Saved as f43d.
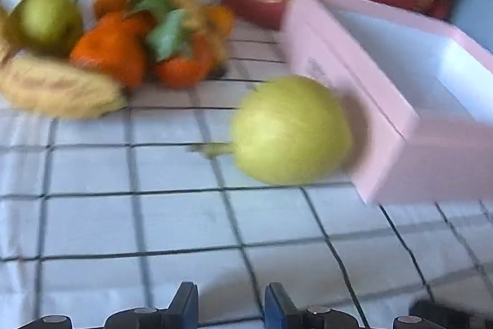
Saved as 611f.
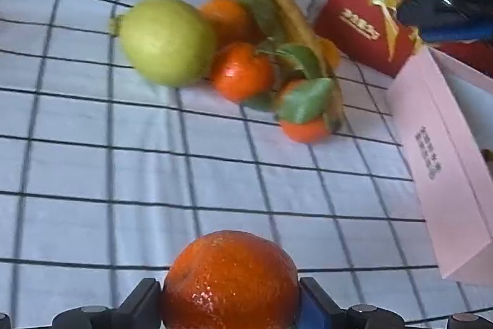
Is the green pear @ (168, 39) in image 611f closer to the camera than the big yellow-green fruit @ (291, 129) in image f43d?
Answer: no
